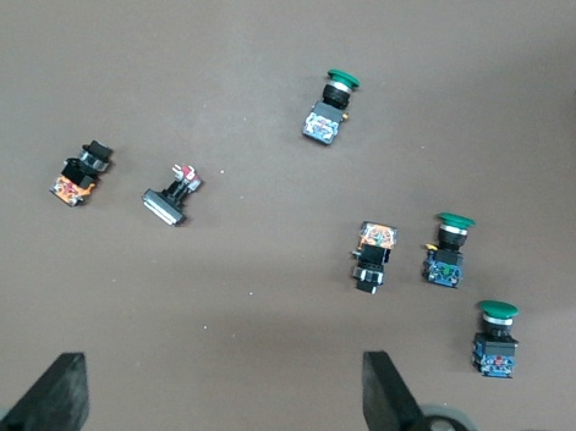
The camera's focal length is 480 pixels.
Find the distance between the point at (39, 270) and the camera. Answer: 54.9 cm
i need the depth for the point at (575, 346) Answer: 56.2 cm
I'd like the distance from the camera to the point at (531, 249). Answer: 55.6 cm
Tell me the distance from the viewpoint to the point at (137, 410). Answer: 55.9 cm
Tell me the distance between the camera and the point at (394, 357). Answer: 56.0 cm
Say how far the point at (531, 249) is from the point at (575, 346). Answer: 12.1 cm
Between the point at (416, 29) and the point at (317, 172), what's the distance? Answer: 19.8 cm
Camera-to-point at (317, 172) range? Answer: 54.8 cm
